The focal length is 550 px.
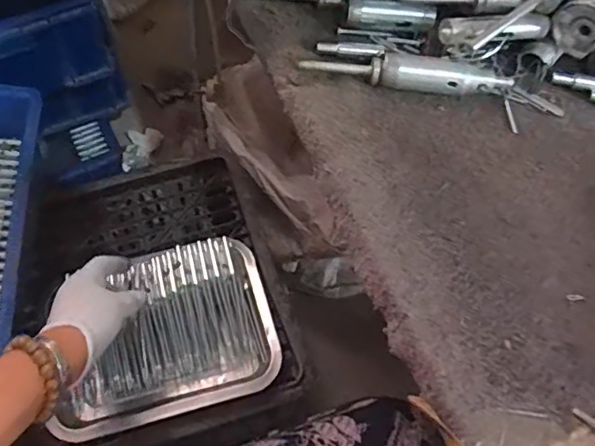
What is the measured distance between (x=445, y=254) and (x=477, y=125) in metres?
0.111

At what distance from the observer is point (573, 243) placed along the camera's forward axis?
37.3 centimetres

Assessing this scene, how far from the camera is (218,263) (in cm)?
62.8

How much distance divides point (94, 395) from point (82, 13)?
455 millimetres

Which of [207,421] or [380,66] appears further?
[207,421]

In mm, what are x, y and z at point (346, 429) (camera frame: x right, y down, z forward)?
(36, 160, 444)

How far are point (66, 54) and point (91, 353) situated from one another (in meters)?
0.418

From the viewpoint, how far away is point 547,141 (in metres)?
0.407

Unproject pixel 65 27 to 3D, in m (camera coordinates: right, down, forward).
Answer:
(-0.290, -0.245, 0.640)

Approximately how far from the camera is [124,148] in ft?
3.244

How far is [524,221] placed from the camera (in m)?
0.376

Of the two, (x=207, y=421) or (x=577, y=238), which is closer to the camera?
(x=577, y=238)

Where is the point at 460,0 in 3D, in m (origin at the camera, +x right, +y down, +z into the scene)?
(0.123, -0.170, 0.419)

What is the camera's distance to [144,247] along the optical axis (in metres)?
0.689

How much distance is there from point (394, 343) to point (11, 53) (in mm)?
576

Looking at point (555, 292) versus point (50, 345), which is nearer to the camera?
point (555, 292)

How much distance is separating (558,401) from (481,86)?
0.690 feet

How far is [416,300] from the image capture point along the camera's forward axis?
1.105 feet

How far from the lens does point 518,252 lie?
36.3 centimetres

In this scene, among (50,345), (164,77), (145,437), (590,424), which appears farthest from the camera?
(164,77)

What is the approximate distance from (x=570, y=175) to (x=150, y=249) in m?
0.479

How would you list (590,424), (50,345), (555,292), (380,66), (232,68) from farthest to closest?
1. (232,68)
2. (50,345)
3. (380,66)
4. (555,292)
5. (590,424)

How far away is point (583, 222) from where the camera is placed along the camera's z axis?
14.95 inches
